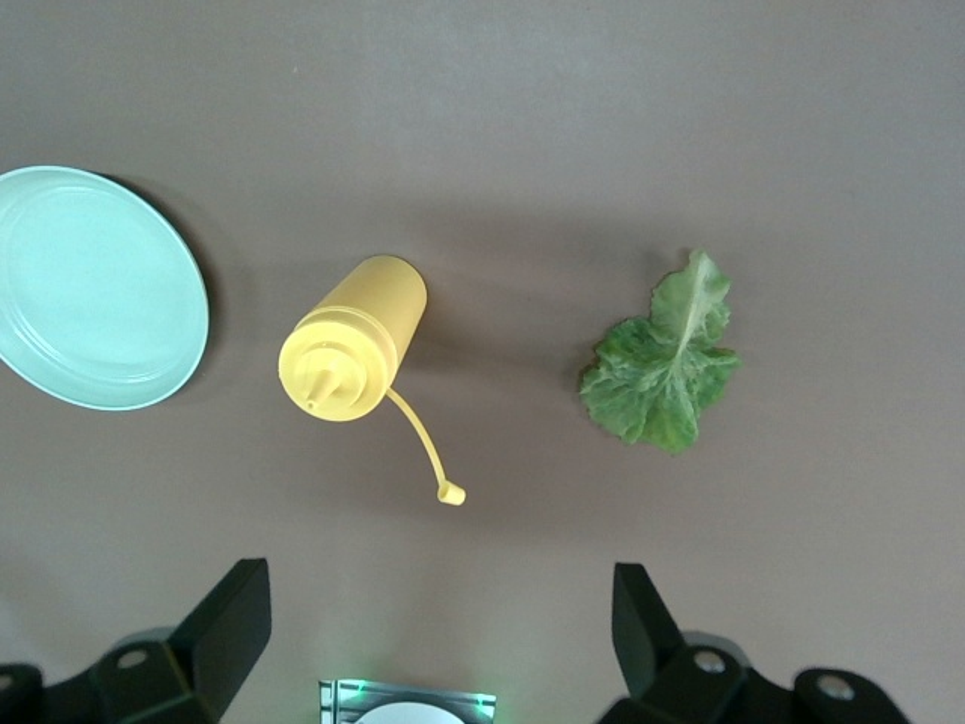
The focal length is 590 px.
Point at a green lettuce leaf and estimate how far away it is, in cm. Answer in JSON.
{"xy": [649, 388], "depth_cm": 47.8}
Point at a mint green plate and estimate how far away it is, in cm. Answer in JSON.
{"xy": [101, 287], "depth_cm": 47.4}
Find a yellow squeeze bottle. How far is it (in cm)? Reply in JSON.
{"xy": [340, 361], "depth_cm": 31.3}
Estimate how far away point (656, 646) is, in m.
0.113
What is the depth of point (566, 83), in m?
0.410
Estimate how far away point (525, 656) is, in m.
0.620
